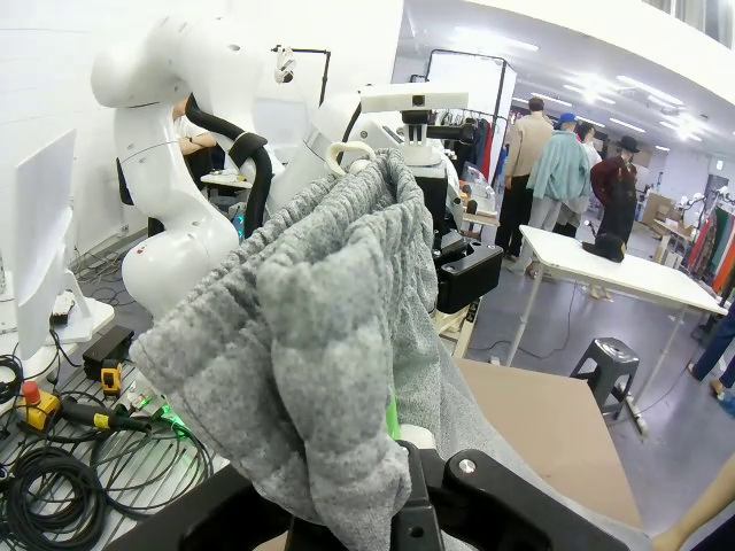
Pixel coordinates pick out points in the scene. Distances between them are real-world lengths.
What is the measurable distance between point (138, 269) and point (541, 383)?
0.804 m

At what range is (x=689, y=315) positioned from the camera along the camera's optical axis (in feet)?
12.634

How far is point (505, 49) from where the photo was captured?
4615mm

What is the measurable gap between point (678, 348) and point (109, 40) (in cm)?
534.8

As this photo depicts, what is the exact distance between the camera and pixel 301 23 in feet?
11.104

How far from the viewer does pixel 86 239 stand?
2649mm

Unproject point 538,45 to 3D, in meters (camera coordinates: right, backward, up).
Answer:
(2.003, -4.030, 2.851)

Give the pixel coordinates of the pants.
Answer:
(333,333)

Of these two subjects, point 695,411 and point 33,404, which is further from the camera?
point 695,411

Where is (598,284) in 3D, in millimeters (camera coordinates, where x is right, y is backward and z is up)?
(1025, -1652, 15)

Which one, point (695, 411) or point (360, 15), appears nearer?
point (695, 411)

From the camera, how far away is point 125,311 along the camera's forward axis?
2322mm

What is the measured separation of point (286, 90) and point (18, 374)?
219.3cm

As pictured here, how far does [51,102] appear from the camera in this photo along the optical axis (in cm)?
192.0

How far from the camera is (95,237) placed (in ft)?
9.036

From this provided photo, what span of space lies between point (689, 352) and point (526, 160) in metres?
2.456

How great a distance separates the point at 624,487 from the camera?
1.847ft

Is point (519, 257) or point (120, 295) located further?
point (519, 257)
